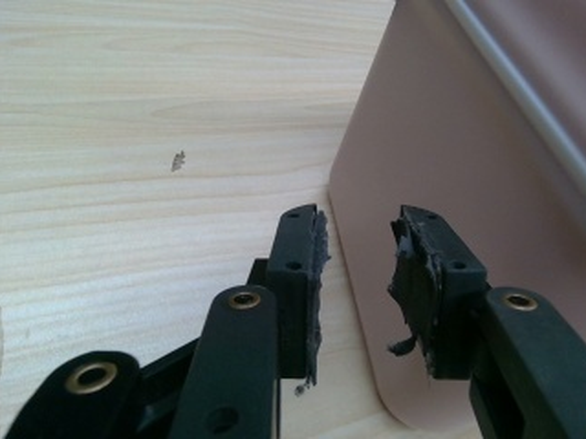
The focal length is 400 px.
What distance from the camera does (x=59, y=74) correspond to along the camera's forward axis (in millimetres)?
246

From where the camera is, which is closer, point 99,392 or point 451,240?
point 99,392

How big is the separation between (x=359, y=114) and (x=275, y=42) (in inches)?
6.38

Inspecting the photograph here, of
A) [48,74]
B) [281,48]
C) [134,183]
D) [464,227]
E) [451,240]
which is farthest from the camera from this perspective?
[281,48]

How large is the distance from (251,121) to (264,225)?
81 mm

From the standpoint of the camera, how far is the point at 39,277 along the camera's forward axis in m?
0.17

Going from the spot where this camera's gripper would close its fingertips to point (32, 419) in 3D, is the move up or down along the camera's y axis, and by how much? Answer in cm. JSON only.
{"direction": "down", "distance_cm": 1.8}

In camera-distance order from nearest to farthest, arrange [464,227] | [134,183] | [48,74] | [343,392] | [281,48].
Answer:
[464,227]
[343,392]
[134,183]
[48,74]
[281,48]

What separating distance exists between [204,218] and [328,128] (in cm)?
11.2

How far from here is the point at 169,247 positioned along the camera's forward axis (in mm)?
192

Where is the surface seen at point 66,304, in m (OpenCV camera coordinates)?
(-0.091, 0.034, 0.168)

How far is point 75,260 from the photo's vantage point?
0.18 m

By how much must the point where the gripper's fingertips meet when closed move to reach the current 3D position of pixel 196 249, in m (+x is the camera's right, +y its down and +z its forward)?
(-0.065, 0.007, 0.082)

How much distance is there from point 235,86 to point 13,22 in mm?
141

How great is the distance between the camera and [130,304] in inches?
6.81

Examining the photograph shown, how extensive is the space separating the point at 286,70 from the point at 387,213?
178 millimetres

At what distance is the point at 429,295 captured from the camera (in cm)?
7.8

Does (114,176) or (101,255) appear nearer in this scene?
(101,255)

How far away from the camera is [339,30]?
0.36m

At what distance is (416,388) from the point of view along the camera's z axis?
5.52 inches

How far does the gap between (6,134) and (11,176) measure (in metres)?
0.03

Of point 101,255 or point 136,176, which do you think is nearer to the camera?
point 101,255

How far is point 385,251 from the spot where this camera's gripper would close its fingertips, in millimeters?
58

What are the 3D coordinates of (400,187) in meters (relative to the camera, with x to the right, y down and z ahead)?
(0.043, -0.013, 0.156)

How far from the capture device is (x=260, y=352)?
0.196ft

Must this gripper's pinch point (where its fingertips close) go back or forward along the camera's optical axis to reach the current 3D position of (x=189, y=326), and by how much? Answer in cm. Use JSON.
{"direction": "forward", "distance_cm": 6.0}

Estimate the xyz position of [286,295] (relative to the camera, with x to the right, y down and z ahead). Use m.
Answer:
(-0.001, 0.015, 0.077)
